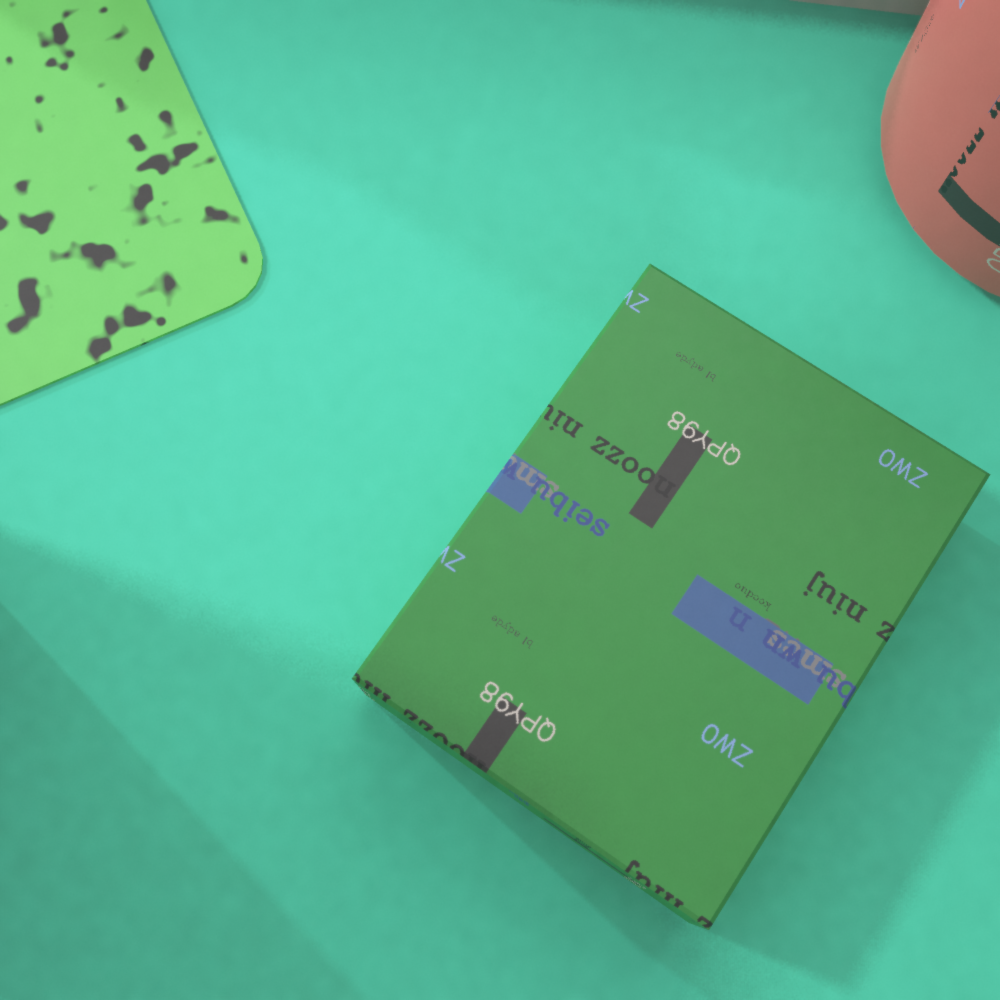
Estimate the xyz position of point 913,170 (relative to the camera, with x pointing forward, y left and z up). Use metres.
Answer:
(0.255, -0.080, 0.064)

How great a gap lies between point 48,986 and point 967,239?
0.713 ft

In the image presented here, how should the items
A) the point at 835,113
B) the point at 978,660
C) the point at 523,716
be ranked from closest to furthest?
the point at 523,716 → the point at 978,660 → the point at 835,113

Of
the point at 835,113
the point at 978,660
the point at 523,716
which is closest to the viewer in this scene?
the point at 523,716

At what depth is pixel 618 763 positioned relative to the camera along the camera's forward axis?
21.8 cm

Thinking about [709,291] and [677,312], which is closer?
[677,312]

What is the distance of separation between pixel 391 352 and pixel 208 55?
79 millimetres

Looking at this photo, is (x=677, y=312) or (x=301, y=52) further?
(x=301, y=52)

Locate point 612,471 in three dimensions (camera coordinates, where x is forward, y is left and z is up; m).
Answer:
(0.231, -0.020, 0.005)

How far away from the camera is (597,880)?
0.238 metres

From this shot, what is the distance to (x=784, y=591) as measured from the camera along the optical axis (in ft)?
0.739

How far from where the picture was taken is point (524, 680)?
22.1 centimetres

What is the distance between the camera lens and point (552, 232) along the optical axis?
27.1 cm

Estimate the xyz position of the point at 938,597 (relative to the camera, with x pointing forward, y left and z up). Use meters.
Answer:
(0.251, -0.083, -0.019)

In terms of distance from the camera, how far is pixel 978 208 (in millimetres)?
242

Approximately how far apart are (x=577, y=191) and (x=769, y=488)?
0.082 metres

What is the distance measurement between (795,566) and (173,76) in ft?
0.544

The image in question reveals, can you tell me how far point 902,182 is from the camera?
0.856 feet

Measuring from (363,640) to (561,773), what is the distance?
5.1cm

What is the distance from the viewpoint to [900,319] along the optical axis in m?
0.266

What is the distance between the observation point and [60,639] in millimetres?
249

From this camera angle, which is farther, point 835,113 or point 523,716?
point 835,113

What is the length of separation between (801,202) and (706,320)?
5.2 cm
